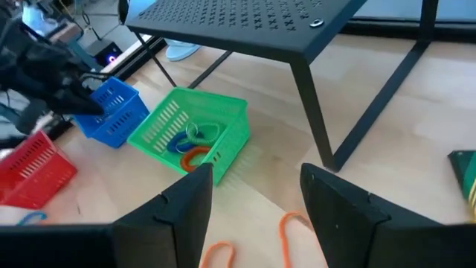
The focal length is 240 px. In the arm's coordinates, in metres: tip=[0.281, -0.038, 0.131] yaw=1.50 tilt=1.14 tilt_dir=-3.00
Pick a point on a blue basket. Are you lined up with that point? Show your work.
Blue basket: at (108, 127)
Spot straight below the gripper: (321, 257)
Gap right in the picture ≈ -0.294 m
Gap up in the picture ≈ 0.220 m
Picture right, in the arm's axes = (cos(yaw), sin(yaw)) = (cos(1.50), sin(1.50)) = (0.071, 0.997)
Picture up, in the arm's axes = (-sin(yaw), cos(yaw)) = (-0.997, 0.071)
Move = gap right × picture right + gap up × picture up = -0.294 × (0.071, 0.997) + 0.220 × (-0.997, 0.071) = (-0.240, -0.277) m
Target = tip + move = (0.281, -0.038) + (-0.240, -0.277) = (0.041, -0.315) m
Length of the move = √((-0.240)² + (-0.277)²) = 0.367 m
Lined up (within 0.02 m)? 0.367 ≥ 0.02, so no
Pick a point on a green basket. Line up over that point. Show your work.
Green basket: at (189, 106)
Spot straight below the gripper: (321, 257)
Gap right in the picture ≈ -0.151 m
Gap up in the picture ≈ 0.233 m
Picture right, in the arm's axes = (cos(yaw), sin(yaw)) = (cos(1.50), sin(1.50)) = (0.071, 0.997)
Picture up, in the arm's axes = (-sin(yaw), cos(yaw)) = (-0.997, 0.071)
Move = gap right × picture right + gap up × picture up = -0.151 × (0.071, 0.997) + 0.233 × (-0.997, 0.071) = (-0.243, -0.134) m
Target = tip + move = (0.281, -0.038) + (-0.243, -0.134) = (0.038, -0.172) m
Length of the move = √((-0.243)² + (-0.134)²) = 0.277 m
Lined up already (within 0.02 m)? 0.277 ≥ 0.02, so no
